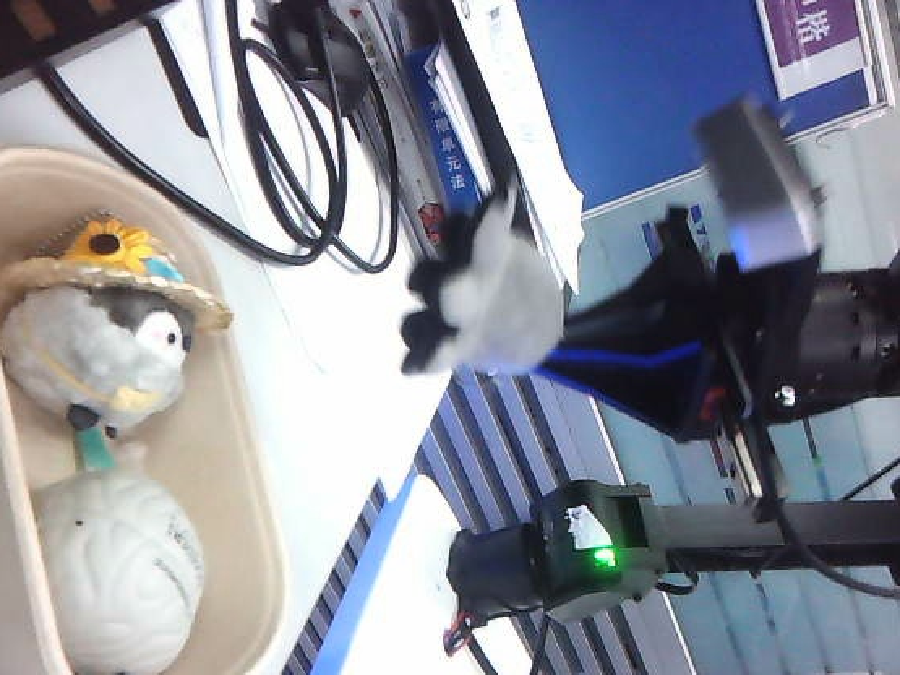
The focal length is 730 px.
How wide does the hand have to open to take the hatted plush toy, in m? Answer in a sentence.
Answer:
A gripper closing on the hatted plush toy needs an opening of about 0.066 m.
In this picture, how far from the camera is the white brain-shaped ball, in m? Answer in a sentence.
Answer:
The distance between the lens and the white brain-shaped ball is 0.218 m.
